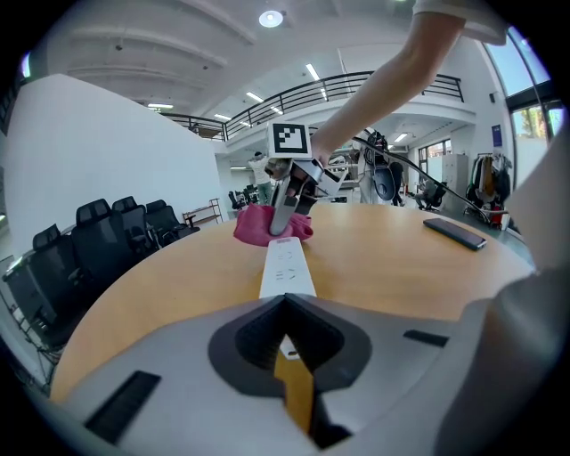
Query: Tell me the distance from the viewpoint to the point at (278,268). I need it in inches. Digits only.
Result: 5.5
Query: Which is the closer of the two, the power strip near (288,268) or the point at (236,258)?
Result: power strip near (288,268)
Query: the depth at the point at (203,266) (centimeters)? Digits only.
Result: 25.0
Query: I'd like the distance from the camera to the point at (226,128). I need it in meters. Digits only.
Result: 4.009
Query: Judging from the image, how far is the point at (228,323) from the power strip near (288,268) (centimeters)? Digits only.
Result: 8.4
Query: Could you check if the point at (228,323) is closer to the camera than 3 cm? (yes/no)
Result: no
